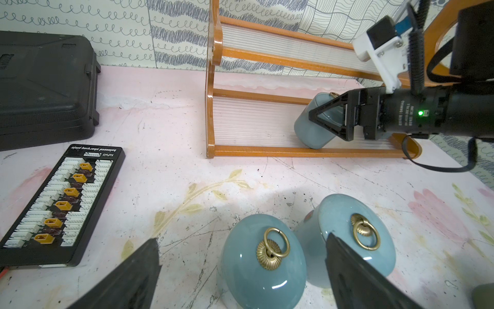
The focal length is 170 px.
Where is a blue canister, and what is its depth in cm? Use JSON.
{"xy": [261, 265], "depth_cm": 13.8}
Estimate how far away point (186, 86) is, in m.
0.430
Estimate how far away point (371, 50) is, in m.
0.236
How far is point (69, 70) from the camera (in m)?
0.277
